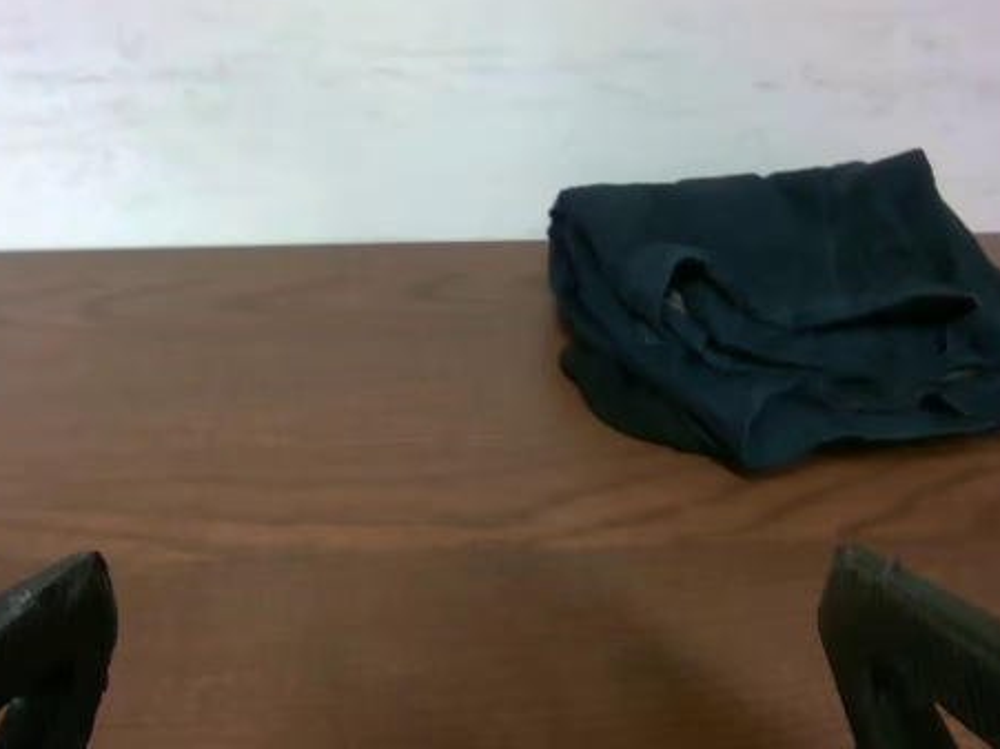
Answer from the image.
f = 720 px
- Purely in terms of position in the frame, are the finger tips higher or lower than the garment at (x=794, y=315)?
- The finger tips are lower in the frame.
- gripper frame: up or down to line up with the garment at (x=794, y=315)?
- You'd move down.
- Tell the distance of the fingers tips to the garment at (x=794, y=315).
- The gap is 35.3cm.
